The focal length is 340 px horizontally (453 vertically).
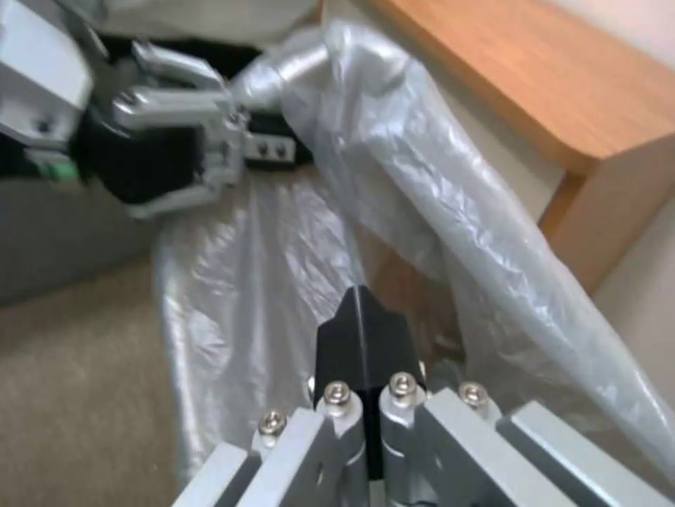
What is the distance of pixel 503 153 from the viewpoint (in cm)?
28.8

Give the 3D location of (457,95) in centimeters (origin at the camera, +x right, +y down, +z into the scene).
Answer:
(10.9, -11.0, 31.2)

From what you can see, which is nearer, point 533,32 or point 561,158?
point 561,158

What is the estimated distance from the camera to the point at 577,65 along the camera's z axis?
35.6 centimetres

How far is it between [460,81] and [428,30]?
0.057 meters

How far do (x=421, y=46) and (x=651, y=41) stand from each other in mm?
348

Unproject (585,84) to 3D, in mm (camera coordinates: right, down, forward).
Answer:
(235, -121, 321)

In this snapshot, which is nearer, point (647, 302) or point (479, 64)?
point (479, 64)

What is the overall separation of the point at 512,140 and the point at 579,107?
0.208 feet

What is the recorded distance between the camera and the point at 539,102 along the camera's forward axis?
270mm

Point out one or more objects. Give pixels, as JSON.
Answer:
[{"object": "wrinkled bag", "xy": [268, 268]}]

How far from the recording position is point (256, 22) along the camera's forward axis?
48.3 cm

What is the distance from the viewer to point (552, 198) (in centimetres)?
25.8

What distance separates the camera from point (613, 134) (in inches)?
10.12

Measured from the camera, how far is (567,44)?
0.403 meters

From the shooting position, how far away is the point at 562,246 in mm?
285

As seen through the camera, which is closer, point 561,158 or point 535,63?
point 561,158

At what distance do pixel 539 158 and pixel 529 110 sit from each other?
0.093 feet
